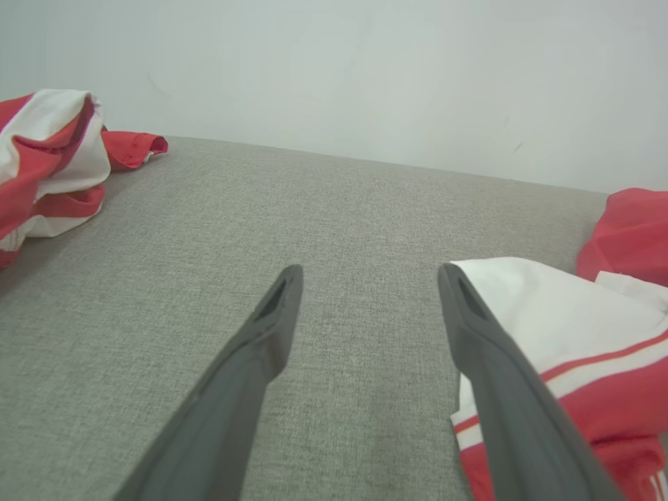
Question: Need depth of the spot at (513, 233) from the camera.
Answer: 27.5cm

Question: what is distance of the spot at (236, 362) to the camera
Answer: 7.4cm

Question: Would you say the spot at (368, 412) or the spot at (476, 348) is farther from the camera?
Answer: The spot at (368, 412)

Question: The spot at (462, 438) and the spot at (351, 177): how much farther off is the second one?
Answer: 21.0cm

